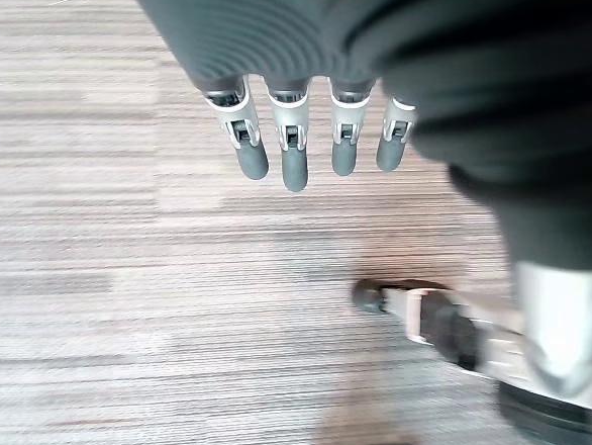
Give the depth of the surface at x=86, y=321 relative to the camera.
Roughly 52.9 centimeters from the viewpoint.
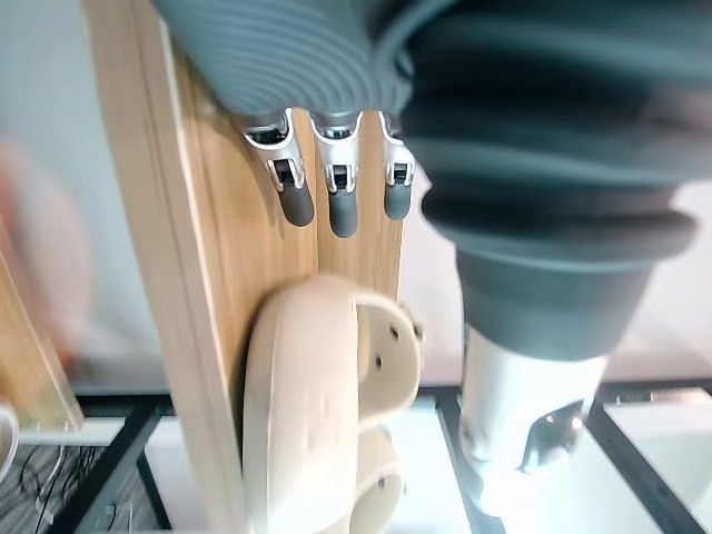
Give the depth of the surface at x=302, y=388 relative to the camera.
Roughly 11.6 centimeters from the viewpoint.
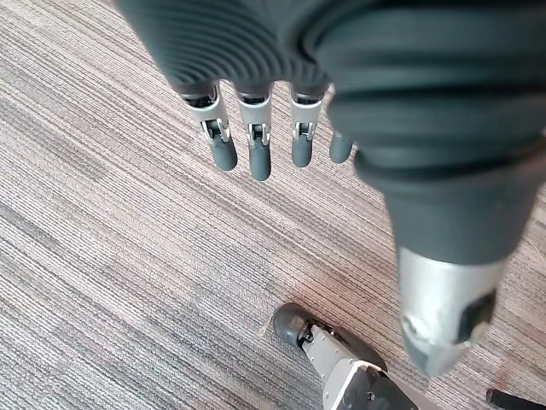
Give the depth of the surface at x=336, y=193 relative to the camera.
Roughly 48.6 centimeters from the viewpoint.
